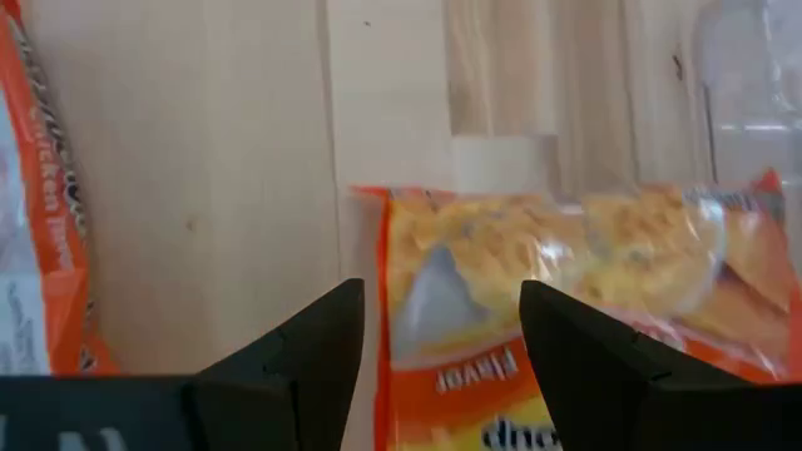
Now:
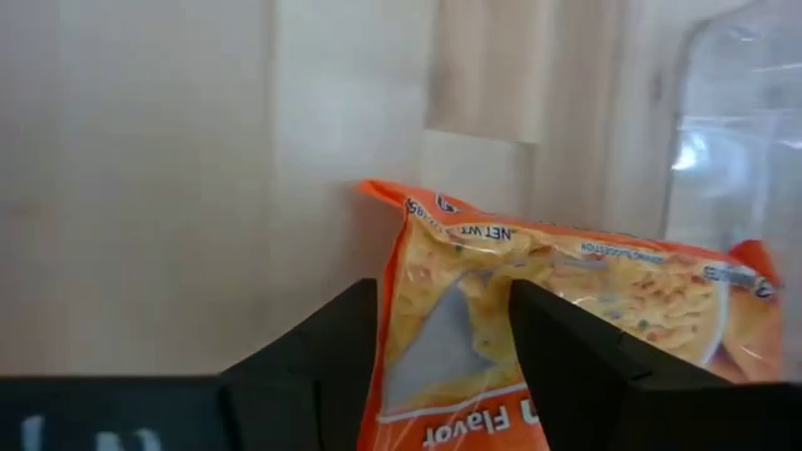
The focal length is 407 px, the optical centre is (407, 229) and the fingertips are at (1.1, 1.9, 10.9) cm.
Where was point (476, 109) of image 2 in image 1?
[495, 113]
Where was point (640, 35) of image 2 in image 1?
[647, 31]
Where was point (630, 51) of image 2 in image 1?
[637, 46]
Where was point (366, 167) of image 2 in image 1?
[402, 173]
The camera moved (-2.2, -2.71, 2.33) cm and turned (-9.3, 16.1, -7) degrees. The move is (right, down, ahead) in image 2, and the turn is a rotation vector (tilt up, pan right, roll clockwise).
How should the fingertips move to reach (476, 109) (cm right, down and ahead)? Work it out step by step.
Same point in image 1: (495, 113)
Lens distortion: small
Without the rotation = (495, 113) rotated by (9.3, -16.1, 7) degrees = (399, 47)
Disparity in x = 399 − 476 = -77 px
Pixels from centre = 399 − 407 = -8 px
Depth = (focal length × move right − pixels from centre × move ahead) ÷ disparity = (407 × (-2.2) − (-8) × 2.33) ÷ (-77) = (-895.4 − (-18.64)) ÷ (-77) = -876.76 ÷ (-77) = 11.4 cm
Right of the camera = (x − centre x) × depth ÷ focal length = (476 − 407) × 11.4 ÷ 407 = 1.9 cm
Down from the camera = (y − centre y) × depth ÷ focal length = (109 − 229) × 11.4 ÷ 407 = -3.4 cm
Offset = (right, down, depth) − fingertips = (1.9, -3.4, 11.4) − (1.1, 1.9, 10.9) = (0.8, -5.3, 0.5) cm
Is that point where the fingertips would close? no
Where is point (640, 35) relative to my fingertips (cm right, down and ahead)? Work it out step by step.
Same point in image 1: (647, 31)
Lens distortion: small
Without the rotation = (647, 31) rotated by (9.3, -16.1, 7) degrees = (549, -2)
Disparity in x = 549 − 640 = -91 px
Pixels from centre = 549 − 407 = 142 px
Depth = (focal length × move right − pixels from centre × move ahead) ÷ disparity = (407 × (-2.2) − 142 × 2.33) ÷ (-91) = (-895.4 − 330.86) ÷ (-91) = -1226.26 ÷ (-91) = 13.5 cm
Right of the camera ≈ 7.9 cm
Down from the camera ≈ -6.5 cm
Offset = (right, down, depth) − fingertips = (7.9, -6.5, 13.5) − (1.1, 1.9, 10.9) = (6.8, -8.4, 2.6) cm
Is that point where the fingertips would close? no
